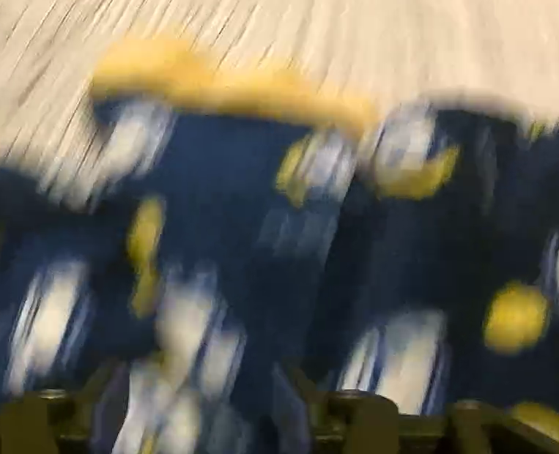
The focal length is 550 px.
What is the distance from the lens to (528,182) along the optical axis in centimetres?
27.6

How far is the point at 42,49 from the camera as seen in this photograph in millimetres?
454

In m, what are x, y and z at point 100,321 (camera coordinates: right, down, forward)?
(-0.082, 0.043, 0.250)

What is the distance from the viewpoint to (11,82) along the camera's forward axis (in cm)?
42.4

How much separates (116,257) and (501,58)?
0.318m

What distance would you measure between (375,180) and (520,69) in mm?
199

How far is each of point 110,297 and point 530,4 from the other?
418 millimetres

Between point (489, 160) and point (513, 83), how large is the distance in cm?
13.4

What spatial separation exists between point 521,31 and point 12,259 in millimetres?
410

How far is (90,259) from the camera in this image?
10.65 inches

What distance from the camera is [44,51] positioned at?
1.474ft

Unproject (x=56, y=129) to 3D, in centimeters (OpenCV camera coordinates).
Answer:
(-15.7, -7.2, 37.9)

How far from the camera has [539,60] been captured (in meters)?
0.396

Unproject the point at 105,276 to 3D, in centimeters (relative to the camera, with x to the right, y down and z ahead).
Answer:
(-8.4, 2.3, 26.5)

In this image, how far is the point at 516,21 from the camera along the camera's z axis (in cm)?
42.4

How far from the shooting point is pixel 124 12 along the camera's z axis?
478 millimetres

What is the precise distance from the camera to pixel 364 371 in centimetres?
23.2
